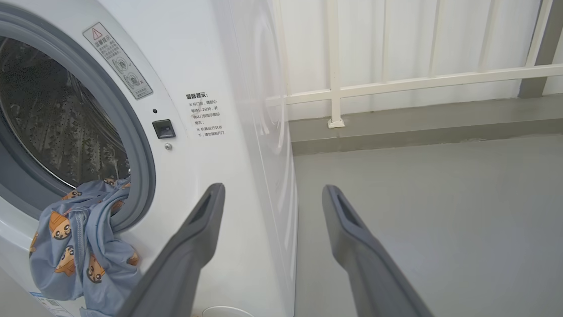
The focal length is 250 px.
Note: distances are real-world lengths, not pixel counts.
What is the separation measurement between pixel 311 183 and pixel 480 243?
48.9cm

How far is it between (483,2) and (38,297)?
154.0 centimetres

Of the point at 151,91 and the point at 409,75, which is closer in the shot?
the point at 151,91

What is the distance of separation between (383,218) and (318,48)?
0.658 metres

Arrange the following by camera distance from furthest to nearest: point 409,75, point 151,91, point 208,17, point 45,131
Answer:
point 409,75, point 45,131, point 151,91, point 208,17

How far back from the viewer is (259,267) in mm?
351

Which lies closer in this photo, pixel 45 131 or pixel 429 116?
pixel 45 131

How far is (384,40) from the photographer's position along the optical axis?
3.004 ft

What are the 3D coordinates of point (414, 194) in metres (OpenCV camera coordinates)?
(0.420, 0.115, 0.795)

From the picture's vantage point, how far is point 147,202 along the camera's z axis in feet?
1.091

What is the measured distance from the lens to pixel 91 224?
1.110 feet

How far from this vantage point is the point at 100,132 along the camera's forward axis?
1.950ft

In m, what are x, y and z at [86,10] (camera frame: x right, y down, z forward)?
(-0.184, -0.139, 0.207)

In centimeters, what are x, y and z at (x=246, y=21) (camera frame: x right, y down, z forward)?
(-4.1, -16.3, 28.2)

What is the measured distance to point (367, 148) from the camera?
40.85 inches

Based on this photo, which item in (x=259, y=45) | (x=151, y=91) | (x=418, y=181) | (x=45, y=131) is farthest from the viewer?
(x=418, y=181)

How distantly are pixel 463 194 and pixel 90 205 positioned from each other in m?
0.945

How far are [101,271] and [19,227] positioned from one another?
0.663 ft

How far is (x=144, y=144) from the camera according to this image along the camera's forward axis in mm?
283

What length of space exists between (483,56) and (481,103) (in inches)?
9.52

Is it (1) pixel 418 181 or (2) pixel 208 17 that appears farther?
(1) pixel 418 181

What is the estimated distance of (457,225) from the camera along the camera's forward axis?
66.8 centimetres

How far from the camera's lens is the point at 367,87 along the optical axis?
97.4 cm
